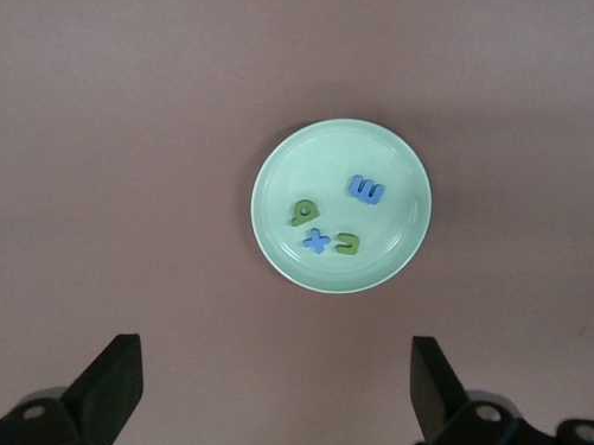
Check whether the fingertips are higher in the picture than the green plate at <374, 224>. no
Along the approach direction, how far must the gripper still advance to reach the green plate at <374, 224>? 37.4 cm
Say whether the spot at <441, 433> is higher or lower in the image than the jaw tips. lower
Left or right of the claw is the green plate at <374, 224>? right
